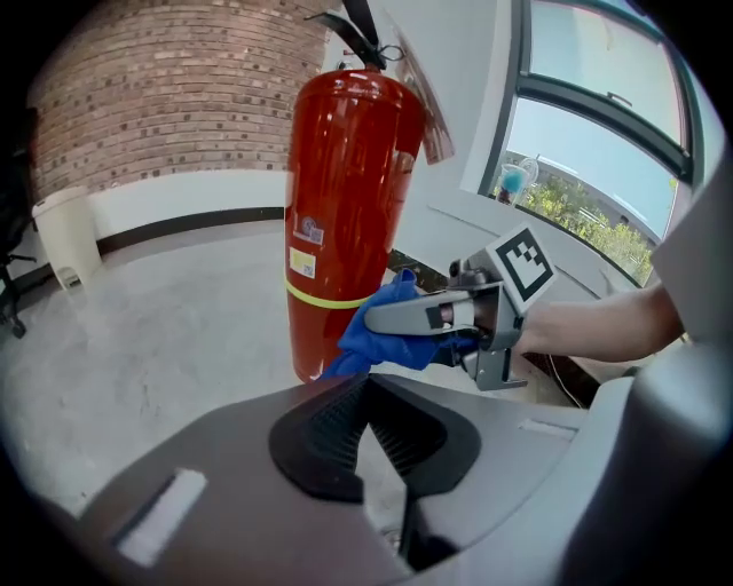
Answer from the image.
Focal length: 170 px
How far from the camera would you say the spot at (435, 238) is, in cm? Number only.
57.4

How far is the spot at (211, 305) from me, looking through this camera, in cm? Number only.
37.2

How far away from the viewer does the spot at (272, 218) sit, in cm? Number only.
107.4

camera to the spot at (452, 377) distance pls
Measure in cm. Number only.
35.1

Estimate the distance from the camera to the spot at (514, 380). Measure in cm. Number only.
13.5

Nearer to camera: the spot at (501, 277), or the spot at (355, 306)?
spot at (501, 277)

Not the pixel distance, the real one: how far is the spot at (211, 305) from the spot at (452, 377), in cm? Number only.
63.8

